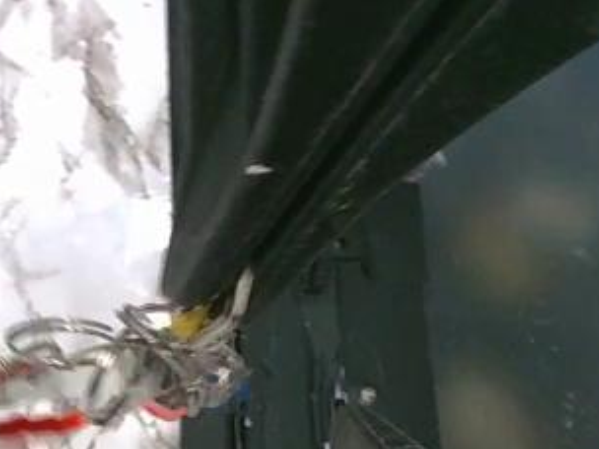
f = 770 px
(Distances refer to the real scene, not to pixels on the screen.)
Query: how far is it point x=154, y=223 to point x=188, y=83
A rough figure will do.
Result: approx. 32 cm
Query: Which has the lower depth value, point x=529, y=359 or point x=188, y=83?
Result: point x=188, y=83
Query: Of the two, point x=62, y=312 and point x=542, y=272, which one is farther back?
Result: point x=542, y=272
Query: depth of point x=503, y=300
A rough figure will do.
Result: approx. 52 cm
